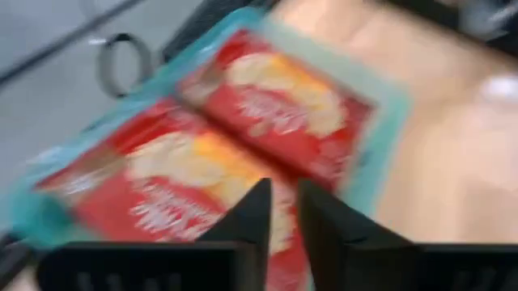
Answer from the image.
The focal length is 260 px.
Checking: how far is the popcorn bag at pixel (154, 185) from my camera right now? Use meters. It's roughly 0.17m from the lens.
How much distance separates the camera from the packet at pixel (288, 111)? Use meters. Approximately 0.23m.
